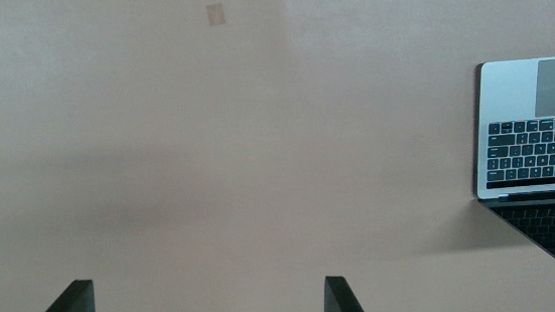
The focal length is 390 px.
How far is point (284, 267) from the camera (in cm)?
62.6
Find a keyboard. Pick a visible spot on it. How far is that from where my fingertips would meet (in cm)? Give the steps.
Where the fingertips would meet: pixel (211, 285), depth ~ 16.4 cm
Keyboard: pixel (520, 144), depth ~ 58.7 cm
Forward = object depth - fingertip depth = 58.7 - 16.4 = 42.3 cm
Right of the fingertips ~ 44.2 cm
Down from the fingertips ~ -5.3 cm
Distance = sqrt(forward**2 + right**2 + down**2) = sqrt(42.3**2 + 44.2**2 + (-5.3)**2) = 61.4 cm
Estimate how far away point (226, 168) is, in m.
0.59
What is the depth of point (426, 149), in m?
0.59
